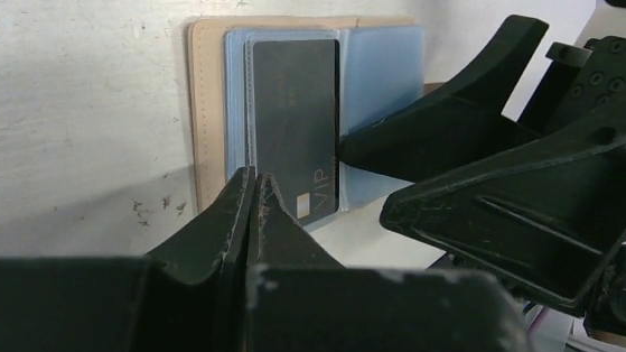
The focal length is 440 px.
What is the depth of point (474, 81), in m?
0.22
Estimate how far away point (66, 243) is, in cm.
14.2
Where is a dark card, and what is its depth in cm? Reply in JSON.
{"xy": [296, 74], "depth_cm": 19.0}
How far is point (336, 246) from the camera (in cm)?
24.3
